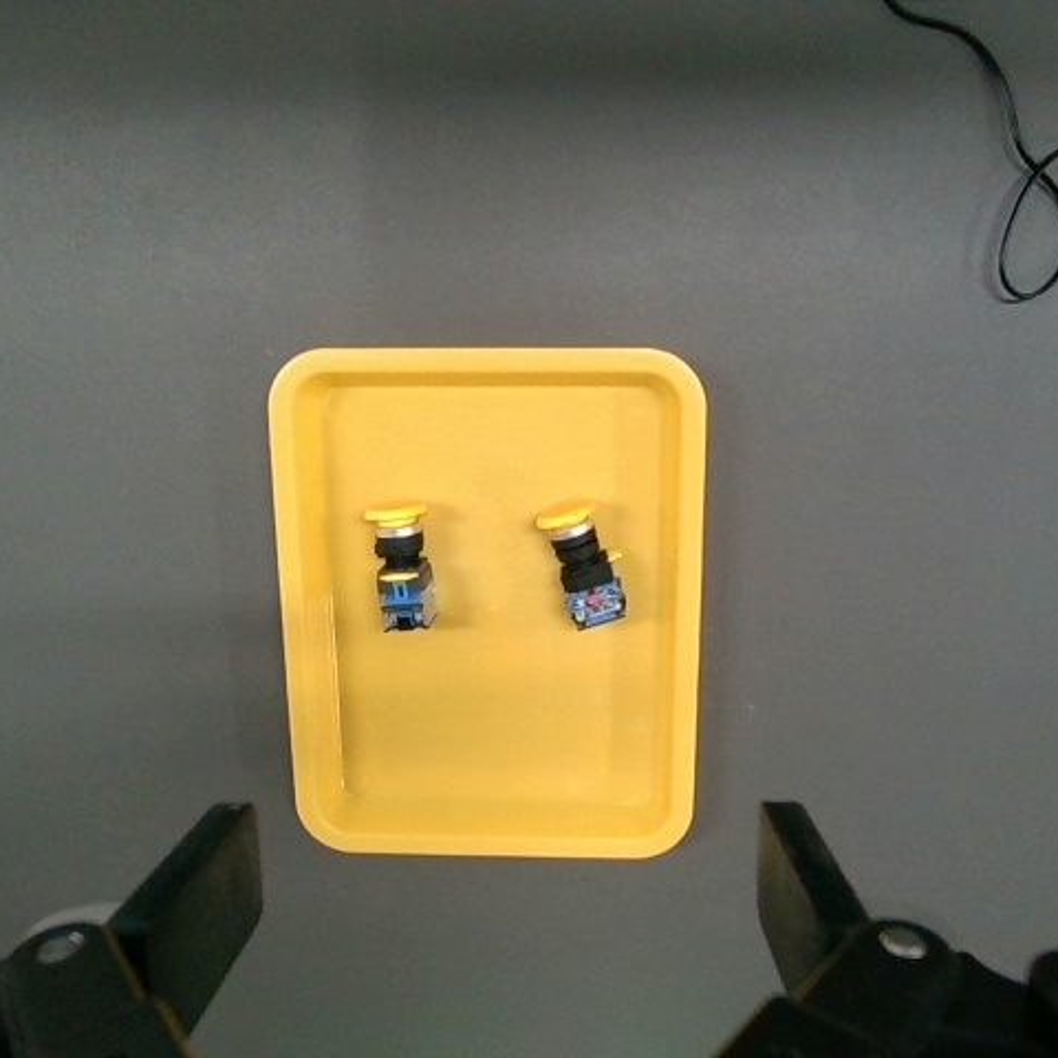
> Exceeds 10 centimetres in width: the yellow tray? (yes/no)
yes
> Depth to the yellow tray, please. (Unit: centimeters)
58.5 centimetres
